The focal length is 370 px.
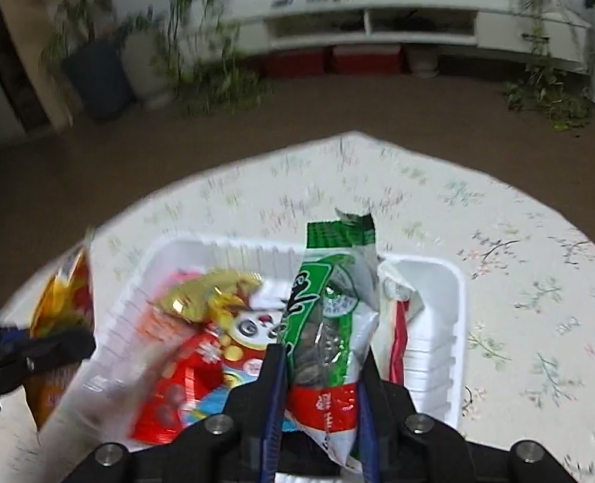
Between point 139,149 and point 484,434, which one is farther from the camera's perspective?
point 139,149

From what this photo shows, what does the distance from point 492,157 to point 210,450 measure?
51.07 inches

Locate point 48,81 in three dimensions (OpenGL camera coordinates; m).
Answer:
(-1.889, 1.235, -2.132)

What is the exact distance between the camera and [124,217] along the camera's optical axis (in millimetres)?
431

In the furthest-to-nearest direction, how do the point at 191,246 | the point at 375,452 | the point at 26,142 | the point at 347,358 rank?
the point at 26,142 → the point at 191,246 → the point at 347,358 → the point at 375,452

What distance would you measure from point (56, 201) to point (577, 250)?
197.2cm

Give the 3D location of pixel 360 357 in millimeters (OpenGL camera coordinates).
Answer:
(19, -34, -105)

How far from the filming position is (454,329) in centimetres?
22.0

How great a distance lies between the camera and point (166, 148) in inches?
62.56

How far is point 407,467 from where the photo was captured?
0.219 feet

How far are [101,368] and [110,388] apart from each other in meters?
0.037

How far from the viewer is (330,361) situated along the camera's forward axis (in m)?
0.107

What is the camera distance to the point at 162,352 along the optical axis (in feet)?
0.789

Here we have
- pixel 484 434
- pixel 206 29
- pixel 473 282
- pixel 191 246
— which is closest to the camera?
pixel 484 434

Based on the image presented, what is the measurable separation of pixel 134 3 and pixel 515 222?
92.65 inches

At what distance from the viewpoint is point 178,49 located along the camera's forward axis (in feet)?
5.666

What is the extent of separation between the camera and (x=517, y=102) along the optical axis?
1.333 metres

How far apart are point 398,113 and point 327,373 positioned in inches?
57.49

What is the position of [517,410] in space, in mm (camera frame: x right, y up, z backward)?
(146, -111, -195)

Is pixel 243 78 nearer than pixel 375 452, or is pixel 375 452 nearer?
pixel 375 452

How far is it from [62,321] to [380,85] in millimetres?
1720

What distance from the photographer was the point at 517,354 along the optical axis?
22.2 cm
